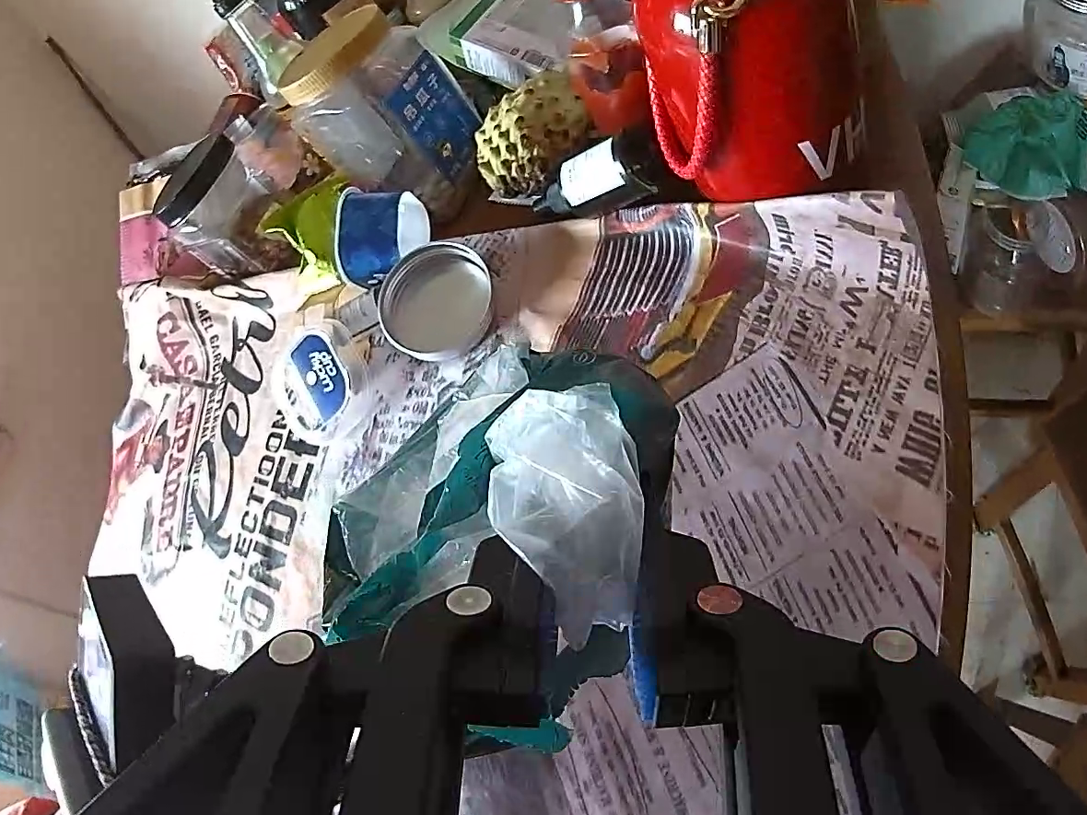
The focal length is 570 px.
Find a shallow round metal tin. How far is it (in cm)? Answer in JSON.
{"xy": [415, 268], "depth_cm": 34.6}
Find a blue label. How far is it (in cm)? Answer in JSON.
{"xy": [431, 105], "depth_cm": 36.2}
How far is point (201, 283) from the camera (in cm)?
43.7
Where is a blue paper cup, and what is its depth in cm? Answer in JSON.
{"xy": [379, 226], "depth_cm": 34.6}
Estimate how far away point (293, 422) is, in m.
0.380
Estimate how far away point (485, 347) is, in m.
0.331
